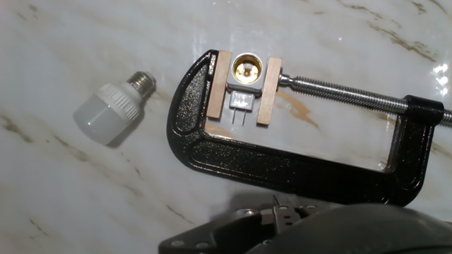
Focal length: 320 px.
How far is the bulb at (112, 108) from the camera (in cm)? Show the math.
Actual span ≈ 9.5 cm
Edges: (85, 133), (150, 74)
Apparent span = √((150 - 85)² + (133 - 74)²) = 88 px
Distance from the camera = focal length · actual span / apparent span = 320 · 9.5 / 88 = 34.5 cm
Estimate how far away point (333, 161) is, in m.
0.361
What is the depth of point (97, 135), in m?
0.331
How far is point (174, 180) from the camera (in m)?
0.374
